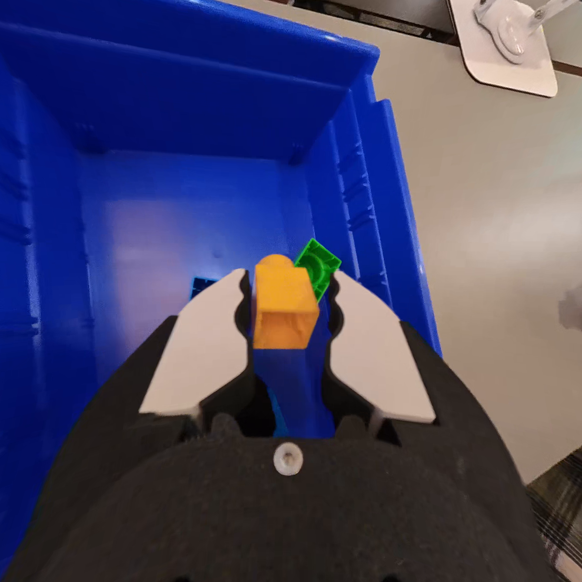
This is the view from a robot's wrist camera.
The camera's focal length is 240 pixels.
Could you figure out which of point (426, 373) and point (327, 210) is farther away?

Point (327, 210).

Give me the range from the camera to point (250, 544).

I'd estimate 3.9 centimetres.

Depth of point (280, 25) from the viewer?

The camera is 13.2 centimetres from point (280, 25).

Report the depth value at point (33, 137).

13.8 centimetres.

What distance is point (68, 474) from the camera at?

4.9 centimetres, roughly.

